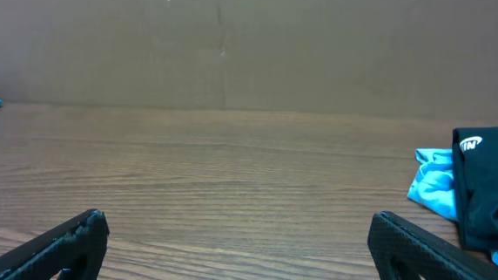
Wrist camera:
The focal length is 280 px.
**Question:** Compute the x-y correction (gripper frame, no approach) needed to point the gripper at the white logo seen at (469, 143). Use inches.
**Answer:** 11.4 right, 3.9 down

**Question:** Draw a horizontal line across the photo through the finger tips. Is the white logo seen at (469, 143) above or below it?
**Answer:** above

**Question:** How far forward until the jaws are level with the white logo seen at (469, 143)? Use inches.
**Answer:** 9.4

